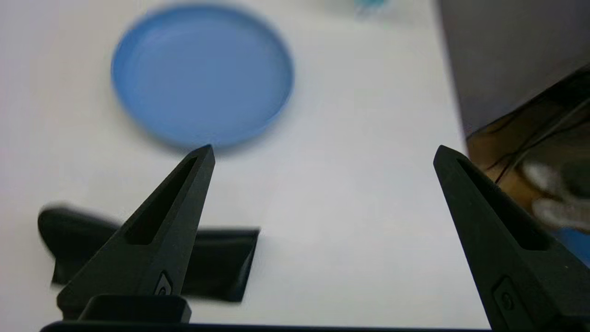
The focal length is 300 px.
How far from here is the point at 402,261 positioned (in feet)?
1.058

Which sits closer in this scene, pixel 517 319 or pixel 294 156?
pixel 517 319

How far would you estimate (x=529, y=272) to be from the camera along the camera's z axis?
74 millimetres

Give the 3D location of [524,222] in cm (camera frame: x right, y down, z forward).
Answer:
(6.9, 1.6, 8.9)

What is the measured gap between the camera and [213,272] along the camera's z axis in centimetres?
26.5

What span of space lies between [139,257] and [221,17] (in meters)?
0.399

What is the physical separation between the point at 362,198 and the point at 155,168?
230 mm

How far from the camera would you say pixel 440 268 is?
12.88 inches

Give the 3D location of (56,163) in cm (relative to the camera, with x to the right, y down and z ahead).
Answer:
(-24.0, -0.4, 29.6)

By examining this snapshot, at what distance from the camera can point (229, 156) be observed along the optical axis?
1.096 ft

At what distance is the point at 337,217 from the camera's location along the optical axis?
329mm

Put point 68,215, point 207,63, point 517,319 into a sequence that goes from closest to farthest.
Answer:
1. point 517,319
2. point 68,215
3. point 207,63

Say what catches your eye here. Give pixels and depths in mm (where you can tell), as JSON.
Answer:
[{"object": "blue plate", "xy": [202, 74], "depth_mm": 367}, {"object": "glasses case", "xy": [221, 262]}]

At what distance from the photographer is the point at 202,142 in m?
0.321

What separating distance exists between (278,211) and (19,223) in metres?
0.238

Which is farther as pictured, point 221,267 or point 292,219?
point 292,219

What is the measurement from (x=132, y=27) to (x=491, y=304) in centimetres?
41.5

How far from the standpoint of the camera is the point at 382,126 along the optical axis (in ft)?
1.286
